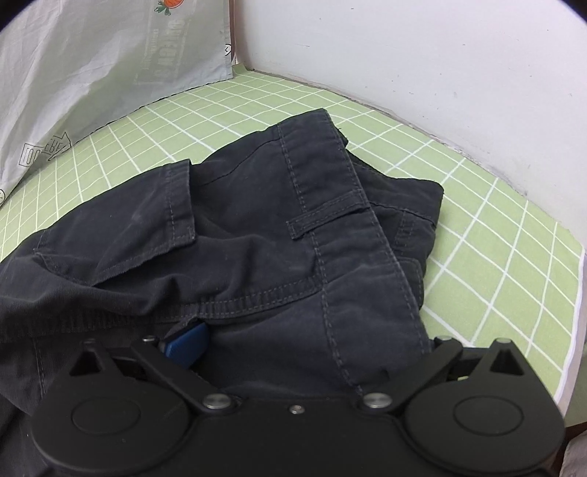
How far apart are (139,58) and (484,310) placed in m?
0.563

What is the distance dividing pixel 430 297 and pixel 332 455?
0.482ft

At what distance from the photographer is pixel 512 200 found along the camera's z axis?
23.0 cm

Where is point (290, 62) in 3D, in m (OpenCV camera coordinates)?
(-0.016, -0.332, 0.387)

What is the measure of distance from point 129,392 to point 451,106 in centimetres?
36.1

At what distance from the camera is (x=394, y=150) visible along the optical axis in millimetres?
262

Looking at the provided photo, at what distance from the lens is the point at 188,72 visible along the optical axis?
394mm

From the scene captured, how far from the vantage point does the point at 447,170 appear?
246 millimetres

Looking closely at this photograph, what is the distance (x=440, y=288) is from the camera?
0.167 metres

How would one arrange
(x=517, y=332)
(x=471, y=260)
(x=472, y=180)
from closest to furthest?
1. (x=517, y=332)
2. (x=471, y=260)
3. (x=472, y=180)

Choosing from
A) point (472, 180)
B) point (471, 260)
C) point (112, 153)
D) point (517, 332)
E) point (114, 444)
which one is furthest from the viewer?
point (112, 153)

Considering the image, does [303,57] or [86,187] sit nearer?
[86,187]

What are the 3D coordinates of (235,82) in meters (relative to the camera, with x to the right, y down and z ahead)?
(-0.117, -0.311, 0.413)

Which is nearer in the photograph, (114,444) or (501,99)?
(114,444)

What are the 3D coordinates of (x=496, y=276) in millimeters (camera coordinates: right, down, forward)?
(152, 16, 172)

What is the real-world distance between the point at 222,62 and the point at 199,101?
12.9 cm

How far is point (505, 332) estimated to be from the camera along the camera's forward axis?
145 mm

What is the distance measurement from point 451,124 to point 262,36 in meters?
0.371

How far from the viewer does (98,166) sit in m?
0.272

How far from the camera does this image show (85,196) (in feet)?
0.778

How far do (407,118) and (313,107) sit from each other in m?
0.125

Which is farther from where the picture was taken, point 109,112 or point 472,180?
point 109,112

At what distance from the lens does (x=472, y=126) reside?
24.5 centimetres
